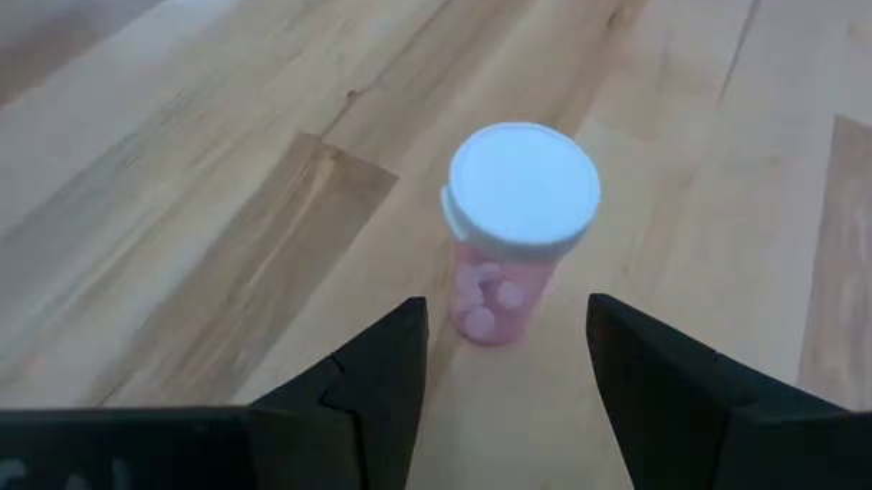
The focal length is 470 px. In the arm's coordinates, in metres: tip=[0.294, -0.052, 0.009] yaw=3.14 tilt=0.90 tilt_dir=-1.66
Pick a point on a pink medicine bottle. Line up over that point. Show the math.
Pink medicine bottle: pixel (513, 232)
Going straight down, the gripper lands at: (507, 317)
Gap right in the image ≈ -0.006 m
Gap up in the image ≈ 0.000 m
Image right, in the arm's axes = (cos(yaw), sin(yaw)) = (cos(3.14), sin(3.14)) = (-1.000, 0.002)
Image up, in the arm's axes = (-sin(yaw), cos(yaw)) = (-0.002, -1.000)
Move = gap right × image right + gap up × image up = -0.006 × (-1.000, 0.002) + 0.000 × (-0.002, -1.000) = (0.006, 0.000) m
New position = tip + move = (0.294, -0.052) + (0.006, 0.000) = (0.300, -0.052) m
Length of the move = √(0.006² + 0.000²) = 0.006 m
Lined up before the move (within 0.02 m)? 0.006 < 0.02, so yes
